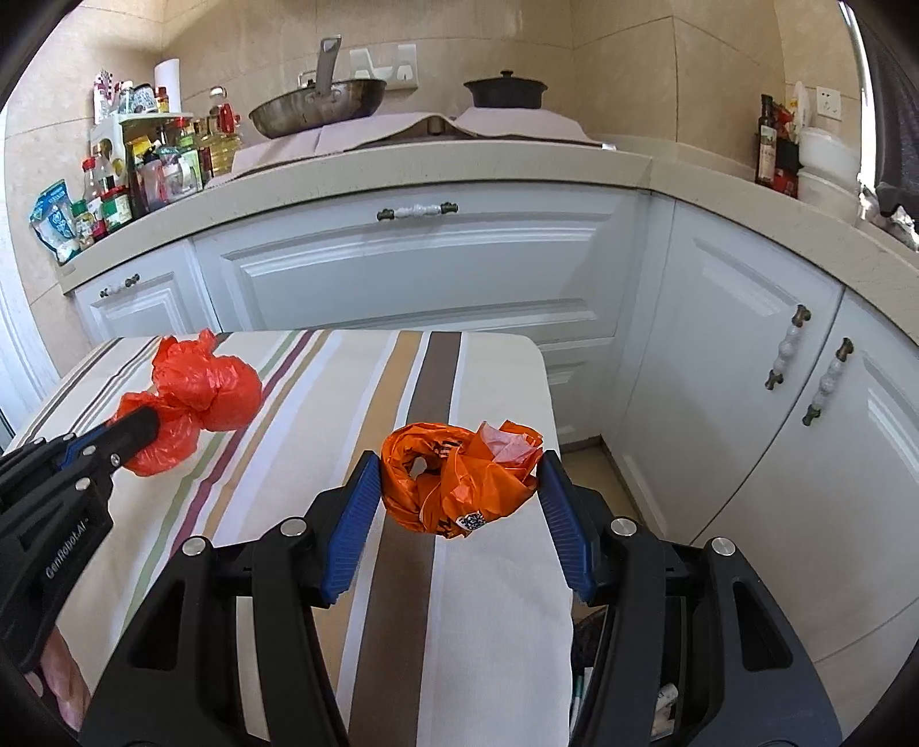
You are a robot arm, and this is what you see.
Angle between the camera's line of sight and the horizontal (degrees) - 37 degrees
